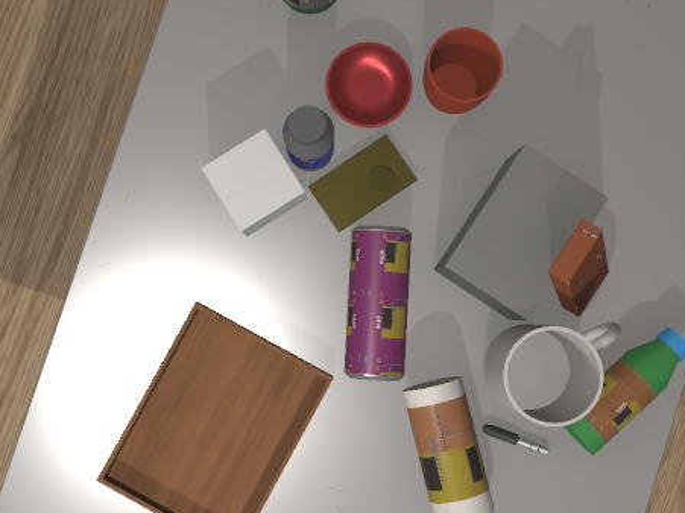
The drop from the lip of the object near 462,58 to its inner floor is 8.8 cm.
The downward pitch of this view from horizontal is 87°.
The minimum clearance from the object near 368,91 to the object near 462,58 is 1.0 cm.
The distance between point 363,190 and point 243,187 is 11.9 cm.
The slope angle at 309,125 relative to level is 0°.
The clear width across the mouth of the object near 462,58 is 5.8 cm.
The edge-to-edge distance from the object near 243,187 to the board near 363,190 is 0.7 cm.
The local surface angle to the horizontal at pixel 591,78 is 0°.
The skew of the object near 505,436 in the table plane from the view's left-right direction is 20°.
